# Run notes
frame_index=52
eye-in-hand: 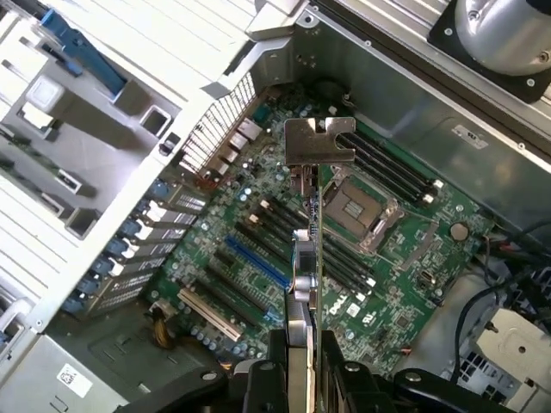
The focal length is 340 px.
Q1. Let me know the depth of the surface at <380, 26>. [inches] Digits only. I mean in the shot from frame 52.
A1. 17.3

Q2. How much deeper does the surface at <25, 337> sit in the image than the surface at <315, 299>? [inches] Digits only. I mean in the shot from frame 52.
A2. 4.7

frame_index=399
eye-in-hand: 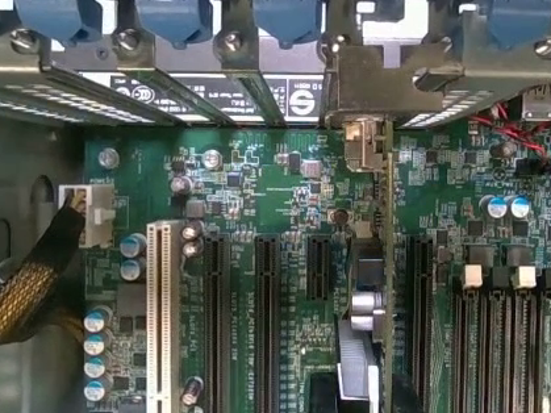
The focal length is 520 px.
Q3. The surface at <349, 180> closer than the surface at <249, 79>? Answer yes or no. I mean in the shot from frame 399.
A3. No.

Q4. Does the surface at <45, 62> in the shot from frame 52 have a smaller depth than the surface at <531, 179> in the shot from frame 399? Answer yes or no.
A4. No.

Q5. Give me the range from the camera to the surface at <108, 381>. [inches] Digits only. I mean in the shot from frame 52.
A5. 10.1

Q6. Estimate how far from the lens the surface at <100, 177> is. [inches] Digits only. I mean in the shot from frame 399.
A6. 8.5

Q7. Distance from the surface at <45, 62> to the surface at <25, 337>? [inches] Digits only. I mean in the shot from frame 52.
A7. 14.9

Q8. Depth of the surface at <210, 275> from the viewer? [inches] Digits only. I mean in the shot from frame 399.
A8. 8.3

